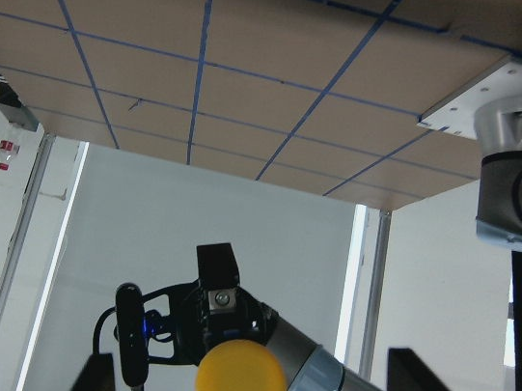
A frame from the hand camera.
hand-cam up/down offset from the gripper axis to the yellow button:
79 mm down
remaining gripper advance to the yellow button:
137 mm
